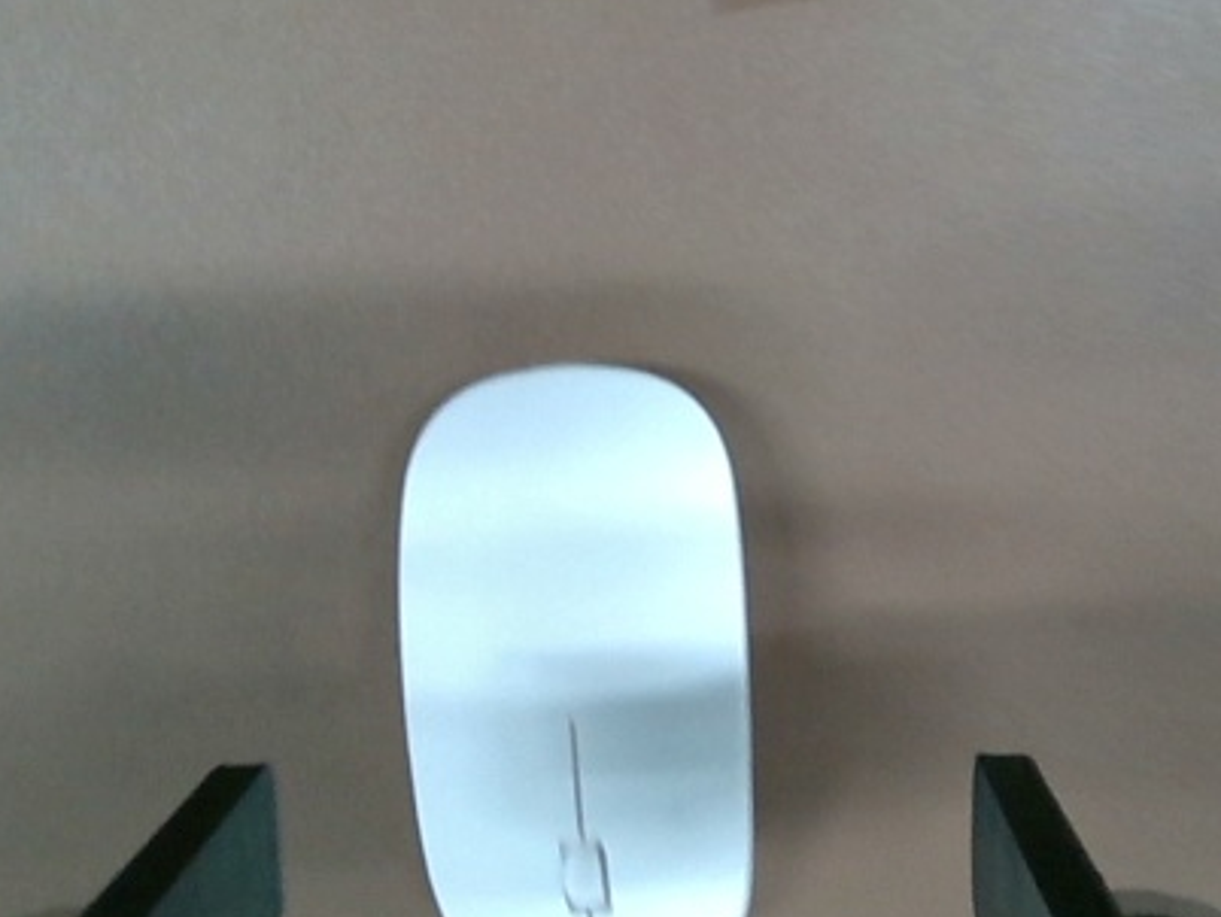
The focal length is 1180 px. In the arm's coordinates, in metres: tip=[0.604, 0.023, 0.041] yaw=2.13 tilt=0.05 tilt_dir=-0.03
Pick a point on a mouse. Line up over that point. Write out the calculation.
Mouse: at (569, 660)
Where the gripper would land: (649, 680)
Error right in the picture ≈ -0.015 m
Error up in the picture ≈ 0.003 m
Picture right, in the arm's axes = (cos(yaw), sin(yaw)) = (cos(2.13), sin(2.13)) = (-0.531, 0.848)
Picture up, in the arm's axes = (-sin(yaw), cos(yaw)) = (-0.848, -0.531)
Move = error right × picture right + error up × picture up = -0.015 × (-0.531, 0.848) + 0.003 × (-0.848, -0.531) = (0.005, -0.014) m
Target = tip + move = (0.604, 0.023) + (0.005, -0.014) = (0.609, 0.009) m
Distance to move = √(0.005² + (-0.014)²) = 0.015 m
Already lined up (within 0.02 m)? 0.015 < 0.02, so yes
